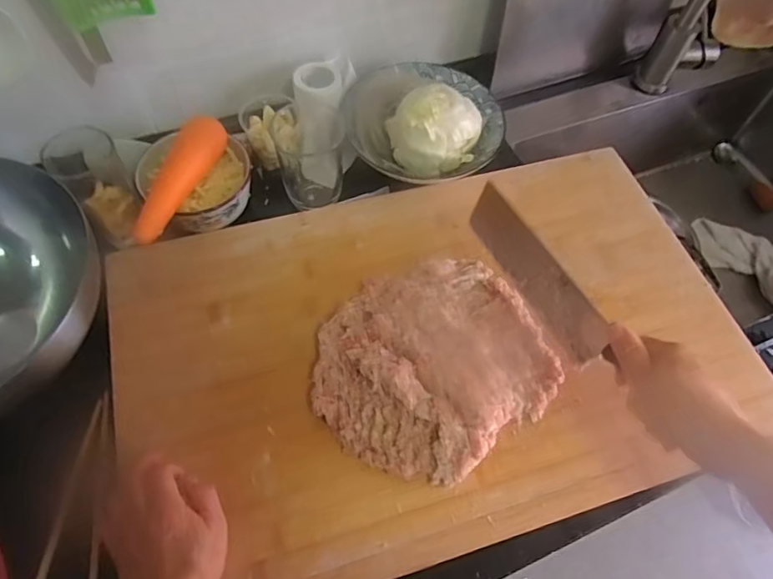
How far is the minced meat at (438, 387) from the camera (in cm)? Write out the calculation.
Edges: (339, 441), (523, 297)
Actual span: about 22.9 cm
Span in the image = sqrt((523 - 339)^2 + (441 - 297)^2) = 234 px
Focal length: about 510 px
Distance from the camera = focal length * actual span / span in the image = 510 * 22.9 / 234 = 49.9 cm
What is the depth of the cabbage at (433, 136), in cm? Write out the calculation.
Edges: (385, 127), (482, 127)
Actual span: about 11.4 cm
Span in the image = 482 - 385 = 97 px
Distance from the camera = focal length * actual span / span in the image = 510 * 11.4 / 97 = 59.9 cm
